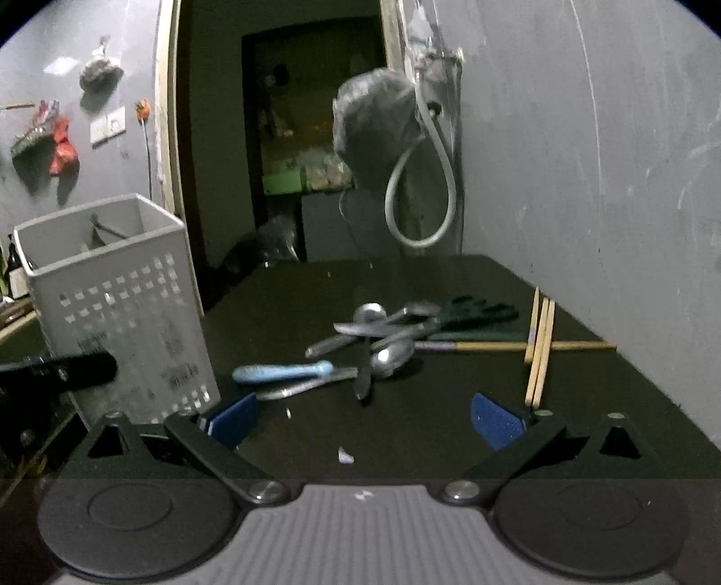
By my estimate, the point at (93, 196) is 85.5 cm from the camera.
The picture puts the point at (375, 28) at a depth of 163.2 cm.
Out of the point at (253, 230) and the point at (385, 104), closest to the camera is the point at (385, 104).
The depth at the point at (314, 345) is 34.6 cm.
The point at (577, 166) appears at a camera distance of 30.6 cm.
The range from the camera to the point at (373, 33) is 164.7 cm.
